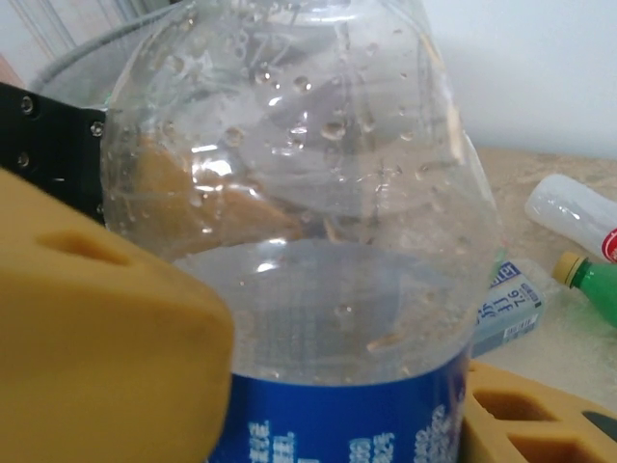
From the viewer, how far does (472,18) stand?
1.545 ft

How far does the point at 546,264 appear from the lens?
395 mm

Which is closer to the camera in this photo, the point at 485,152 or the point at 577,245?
the point at 577,245

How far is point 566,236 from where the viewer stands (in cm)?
39.6

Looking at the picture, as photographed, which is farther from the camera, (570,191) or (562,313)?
(570,191)

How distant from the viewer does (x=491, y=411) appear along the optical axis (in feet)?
0.228

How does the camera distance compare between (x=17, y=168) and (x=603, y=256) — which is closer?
(x=17, y=168)

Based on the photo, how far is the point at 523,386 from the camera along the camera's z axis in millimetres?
71

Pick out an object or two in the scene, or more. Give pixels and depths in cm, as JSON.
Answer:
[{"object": "green bottle", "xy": [593, 280], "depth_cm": 33.0}]

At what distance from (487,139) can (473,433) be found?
23.01 inches

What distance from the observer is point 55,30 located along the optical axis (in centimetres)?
56.8

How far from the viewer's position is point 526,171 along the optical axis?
503mm

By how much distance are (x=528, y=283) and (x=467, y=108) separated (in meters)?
0.321

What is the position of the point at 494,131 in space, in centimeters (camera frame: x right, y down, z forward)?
(27.4, -14.2, 55.1)

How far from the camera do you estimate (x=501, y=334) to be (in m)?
0.322

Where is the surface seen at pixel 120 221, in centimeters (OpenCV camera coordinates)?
(-4.8, -0.2, 9.8)

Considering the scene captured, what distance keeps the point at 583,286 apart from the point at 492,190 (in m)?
0.185

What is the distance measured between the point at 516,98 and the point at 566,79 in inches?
2.30
